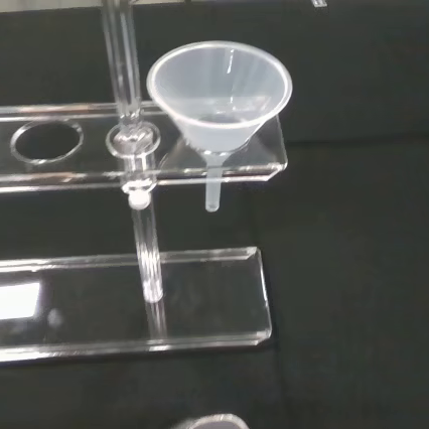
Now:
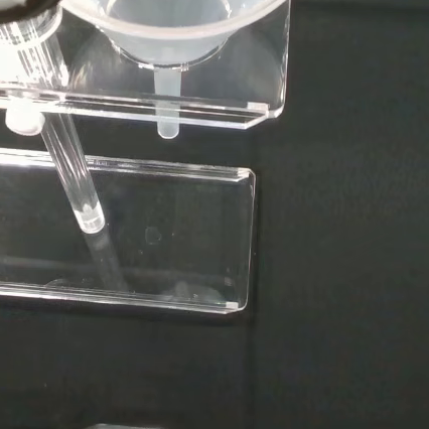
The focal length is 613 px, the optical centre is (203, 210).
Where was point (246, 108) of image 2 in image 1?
[265, 166]
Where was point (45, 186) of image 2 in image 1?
[114, 278]
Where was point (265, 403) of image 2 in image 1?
[297, 396]
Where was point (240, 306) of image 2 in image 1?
[267, 334]
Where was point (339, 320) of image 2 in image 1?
[336, 336]
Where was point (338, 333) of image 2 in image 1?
[338, 345]
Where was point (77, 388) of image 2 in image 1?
[162, 404]
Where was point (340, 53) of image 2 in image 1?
[300, 172]
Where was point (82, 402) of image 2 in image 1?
[167, 413]
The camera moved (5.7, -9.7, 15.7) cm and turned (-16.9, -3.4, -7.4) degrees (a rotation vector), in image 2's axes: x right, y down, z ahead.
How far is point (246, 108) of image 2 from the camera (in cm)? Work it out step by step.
Same point in image 1: (265, 166)
Lens distortion: small
Corrected for the turn = (265, 166) rotated by (16.9, 3.4, 7.4) degrees = (325, -14)
Disparity in y = -14 - 108 = -122 px
Pixels from centre = -14 - 210 = -224 px
Depth = (focal length × move down - pixels from centre × move ahead) / disparity = (613 × (-9.7) - (-224) × 15.7) / (-122) = (-5946.1 - (-3516.8)) / (-122) = -2429.3 / (-122) = 19.9 cm
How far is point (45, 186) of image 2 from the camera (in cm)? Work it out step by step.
Same point in image 1: (114, 278)
Lens distortion: small
Corrected for the turn = (114, 278) rotated by (16.9, 3.4, 7.4) degrees = (154, 86)
Disparity in x = 154 - 45 = 109 px
Pixels from centre = 154 - 203 = -49 px
Depth = (focal length × move right - pixels from centre × move ahead) / disparity = (613 × 5.7 - (-49) × 15.7) / 109 = (3494.1 - (-769.3)) / 109 = 4263.4 / 109 = 39.1 cm
